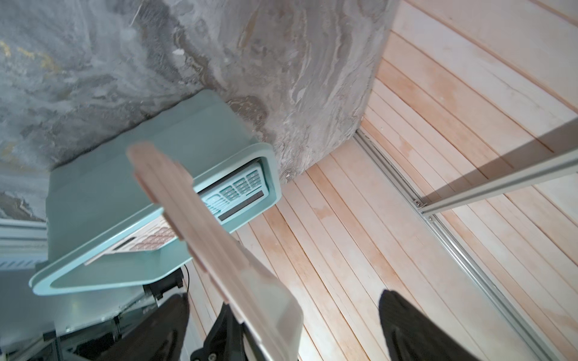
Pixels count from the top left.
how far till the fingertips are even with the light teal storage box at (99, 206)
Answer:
12.9 cm
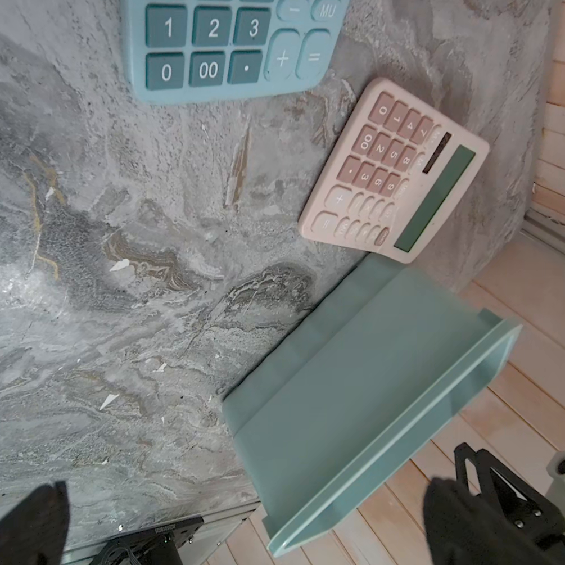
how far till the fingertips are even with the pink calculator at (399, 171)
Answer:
24.7 cm
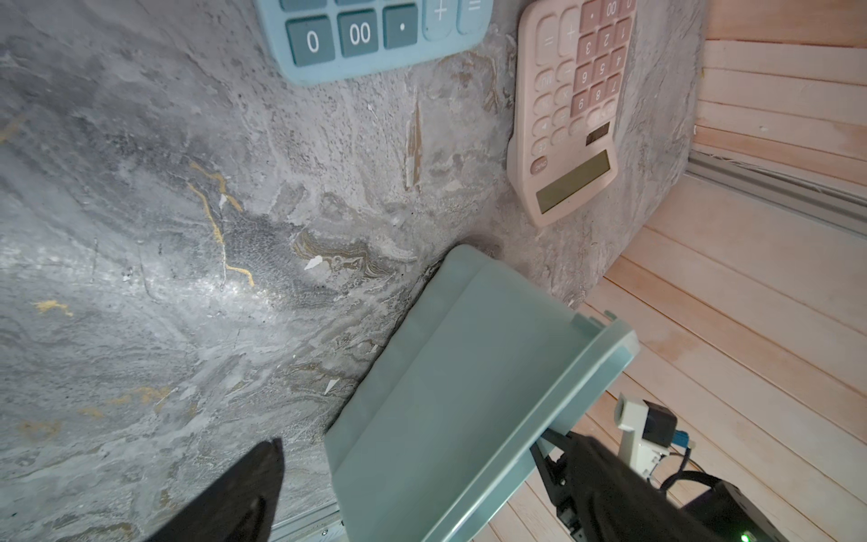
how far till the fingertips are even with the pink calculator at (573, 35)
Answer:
19.0 cm
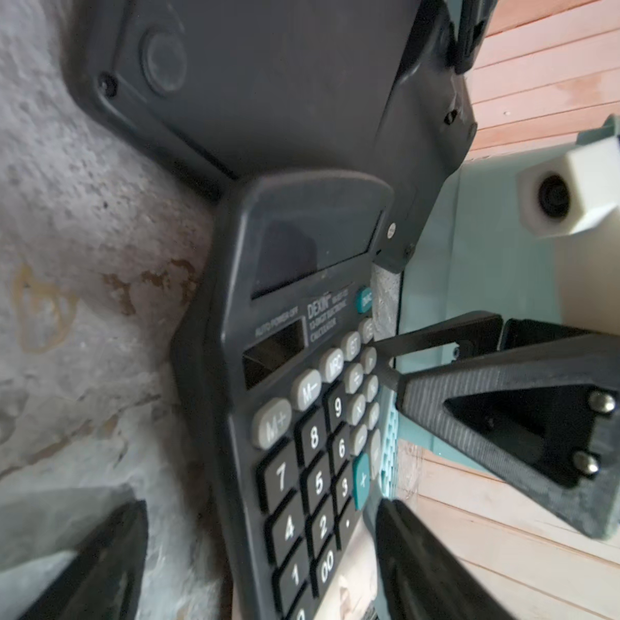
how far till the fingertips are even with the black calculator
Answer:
3.1 cm
